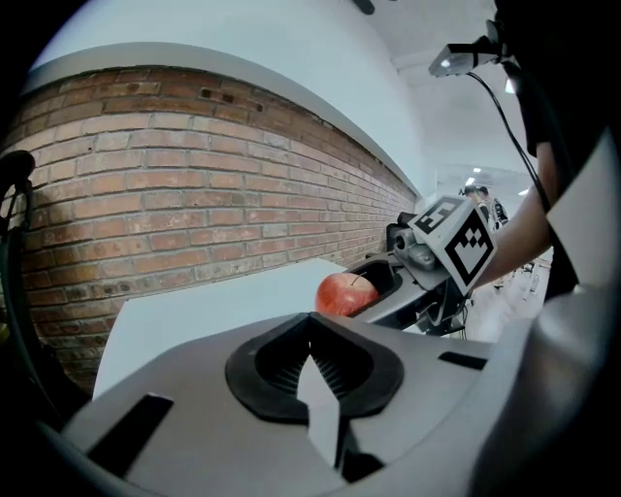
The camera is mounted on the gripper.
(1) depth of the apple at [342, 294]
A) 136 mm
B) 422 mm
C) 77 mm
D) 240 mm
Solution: A) 136 mm
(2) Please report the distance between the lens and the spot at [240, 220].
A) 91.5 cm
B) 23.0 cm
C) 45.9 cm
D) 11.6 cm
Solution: C) 45.9 cm
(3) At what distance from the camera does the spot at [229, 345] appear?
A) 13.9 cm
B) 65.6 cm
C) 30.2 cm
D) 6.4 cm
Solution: D) 6.4 cm
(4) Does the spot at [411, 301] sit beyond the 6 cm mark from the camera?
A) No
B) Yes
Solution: B) Yes
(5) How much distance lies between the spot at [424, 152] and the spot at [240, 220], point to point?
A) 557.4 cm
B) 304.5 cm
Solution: B) 304.5 cm
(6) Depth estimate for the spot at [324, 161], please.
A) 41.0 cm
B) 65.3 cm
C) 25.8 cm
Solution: B) 65.3 cm
